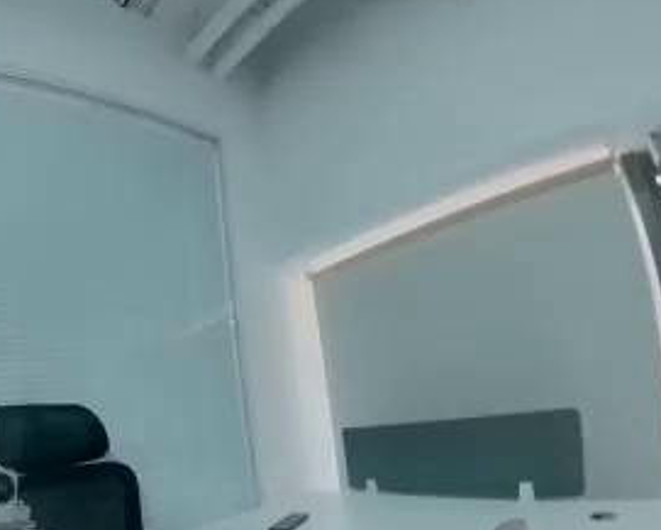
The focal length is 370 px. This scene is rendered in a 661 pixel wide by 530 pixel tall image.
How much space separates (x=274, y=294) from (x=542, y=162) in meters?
1.128

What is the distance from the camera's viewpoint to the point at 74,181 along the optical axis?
45.03 inches

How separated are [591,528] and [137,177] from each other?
5.762ft

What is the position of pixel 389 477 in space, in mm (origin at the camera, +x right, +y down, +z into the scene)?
(217, 695, 1094)

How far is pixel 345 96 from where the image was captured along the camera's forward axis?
5.650 ft

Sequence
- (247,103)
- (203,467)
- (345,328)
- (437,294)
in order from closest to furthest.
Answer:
1. (203,467)
2. (437,294)
3. (345,328)
4. (247,103)

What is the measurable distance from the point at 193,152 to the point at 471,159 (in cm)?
110.8

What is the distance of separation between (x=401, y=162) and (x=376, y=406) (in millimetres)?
943

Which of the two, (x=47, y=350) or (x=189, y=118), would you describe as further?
(x=189, y=118)

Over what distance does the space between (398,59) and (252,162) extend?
31.19 inches

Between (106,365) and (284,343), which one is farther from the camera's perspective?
(284,343)

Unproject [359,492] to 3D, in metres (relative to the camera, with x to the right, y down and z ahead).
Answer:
(0.127, 0.806, 1.162)

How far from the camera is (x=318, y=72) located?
6.155 feet

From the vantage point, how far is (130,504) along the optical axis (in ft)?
2.453

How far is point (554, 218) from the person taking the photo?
3.916ft

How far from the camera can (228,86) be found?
194.5 cm

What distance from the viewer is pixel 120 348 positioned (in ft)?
3.402

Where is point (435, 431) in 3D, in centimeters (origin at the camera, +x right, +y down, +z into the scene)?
(33.8, 49.0, 104.4)

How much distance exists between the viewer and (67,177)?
1.131 metres

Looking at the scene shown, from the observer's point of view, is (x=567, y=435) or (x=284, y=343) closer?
(x=567, y=435)

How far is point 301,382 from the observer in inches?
59.29

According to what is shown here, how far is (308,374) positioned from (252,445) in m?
0.425

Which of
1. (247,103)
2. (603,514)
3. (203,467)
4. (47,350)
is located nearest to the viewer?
(603,514)
